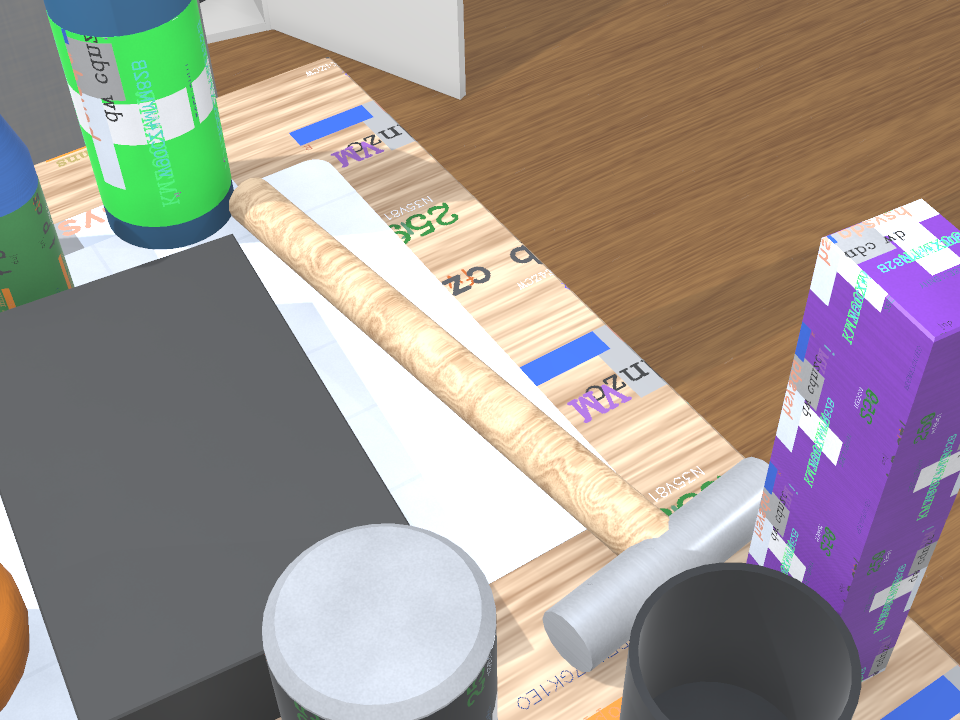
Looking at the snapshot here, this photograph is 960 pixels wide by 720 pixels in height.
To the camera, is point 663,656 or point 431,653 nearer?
point 431,653

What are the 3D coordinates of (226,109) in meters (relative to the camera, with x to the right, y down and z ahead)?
(-0.143, -0.141, 0.734)

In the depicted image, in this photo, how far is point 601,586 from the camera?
1.577 ft

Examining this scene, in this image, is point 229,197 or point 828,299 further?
point 229,197

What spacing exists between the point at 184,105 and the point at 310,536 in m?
0.23

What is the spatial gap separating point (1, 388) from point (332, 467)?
144mm

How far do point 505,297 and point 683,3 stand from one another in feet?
4.89

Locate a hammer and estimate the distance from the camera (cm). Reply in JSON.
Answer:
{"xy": [523, 440], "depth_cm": 53.4}

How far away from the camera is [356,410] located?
22.71 inches

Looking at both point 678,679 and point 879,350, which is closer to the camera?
point 879,350

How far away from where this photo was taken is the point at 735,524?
0.50m

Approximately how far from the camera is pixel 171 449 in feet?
1.65

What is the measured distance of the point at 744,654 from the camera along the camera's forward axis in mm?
461

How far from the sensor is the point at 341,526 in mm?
477

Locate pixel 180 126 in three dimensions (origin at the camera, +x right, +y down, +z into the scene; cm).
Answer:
(-14.0, -10.9, 60.7)

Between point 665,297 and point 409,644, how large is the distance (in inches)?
48.28

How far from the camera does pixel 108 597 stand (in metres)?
0.46

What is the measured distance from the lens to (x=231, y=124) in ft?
2.38
